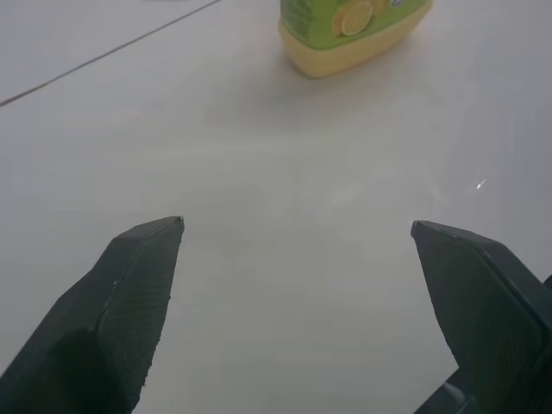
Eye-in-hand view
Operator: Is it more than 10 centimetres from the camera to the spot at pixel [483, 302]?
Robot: no
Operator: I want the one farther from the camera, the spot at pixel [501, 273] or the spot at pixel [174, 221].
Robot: the spot at pixel [174, 221]
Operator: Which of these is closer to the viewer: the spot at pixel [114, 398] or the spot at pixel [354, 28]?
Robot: the spot at pixel [114, 398]
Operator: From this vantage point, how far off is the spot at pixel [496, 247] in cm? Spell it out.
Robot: seven centimetres
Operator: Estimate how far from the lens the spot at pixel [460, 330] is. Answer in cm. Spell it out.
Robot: eight centimetres
